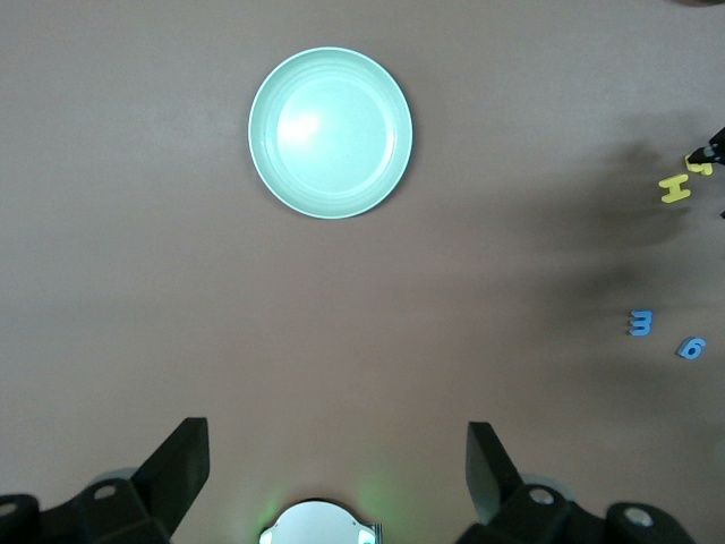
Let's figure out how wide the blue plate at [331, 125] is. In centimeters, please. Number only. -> 19.9
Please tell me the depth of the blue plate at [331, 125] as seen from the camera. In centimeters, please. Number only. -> 54.8
